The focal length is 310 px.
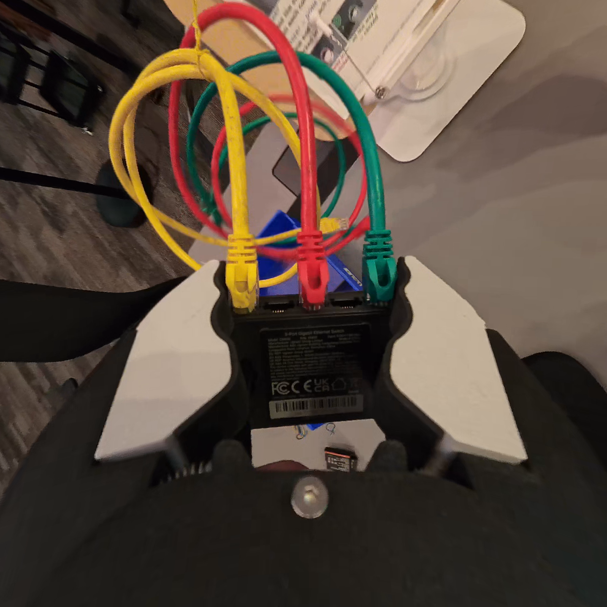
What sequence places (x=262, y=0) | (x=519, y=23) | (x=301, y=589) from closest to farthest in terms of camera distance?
1. (x=301, y=589)
2. (x=262, y=0)
3. (x=519, y=23)

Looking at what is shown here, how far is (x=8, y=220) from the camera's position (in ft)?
7.479

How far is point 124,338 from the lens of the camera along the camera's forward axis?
0.086 metres

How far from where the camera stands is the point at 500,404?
67mm

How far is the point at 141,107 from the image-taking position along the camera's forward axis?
1.591m

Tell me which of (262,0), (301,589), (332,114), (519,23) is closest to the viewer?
(301,589)

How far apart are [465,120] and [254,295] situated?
47.3cm

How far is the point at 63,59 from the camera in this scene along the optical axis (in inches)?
63.58

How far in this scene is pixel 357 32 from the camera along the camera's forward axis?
0.278 meters

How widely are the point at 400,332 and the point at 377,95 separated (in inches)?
12.10

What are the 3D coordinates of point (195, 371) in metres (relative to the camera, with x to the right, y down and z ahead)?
(-0.026, 0.016, 0.077)

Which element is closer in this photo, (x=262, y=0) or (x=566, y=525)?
(x=566, y=525)

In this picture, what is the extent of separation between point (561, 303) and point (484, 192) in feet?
0.610

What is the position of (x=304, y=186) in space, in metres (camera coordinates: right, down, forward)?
(0.000, -0.045, 0.115)

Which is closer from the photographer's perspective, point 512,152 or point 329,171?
point 512,152

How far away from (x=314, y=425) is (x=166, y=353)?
51.5 cm

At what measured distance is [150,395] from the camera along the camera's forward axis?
0.072 meters

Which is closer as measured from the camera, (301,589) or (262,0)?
(301,589)

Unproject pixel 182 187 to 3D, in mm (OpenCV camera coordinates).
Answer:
(-90, -87, 226)

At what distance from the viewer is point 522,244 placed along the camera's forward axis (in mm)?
418

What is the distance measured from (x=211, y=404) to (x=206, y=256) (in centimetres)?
63.1

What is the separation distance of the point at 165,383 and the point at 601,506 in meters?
0.087

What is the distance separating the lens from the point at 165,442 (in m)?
0.063
